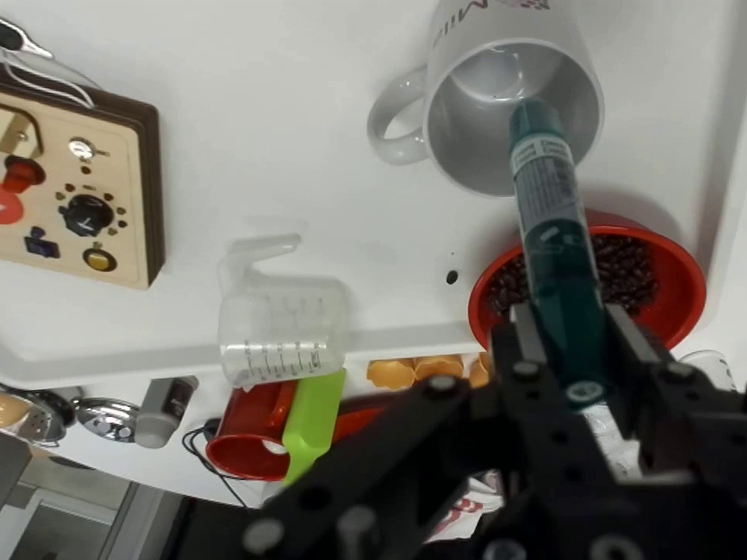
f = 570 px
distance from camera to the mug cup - 31.6 cm
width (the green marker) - 2.0 cm
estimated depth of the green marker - 17.0 cm
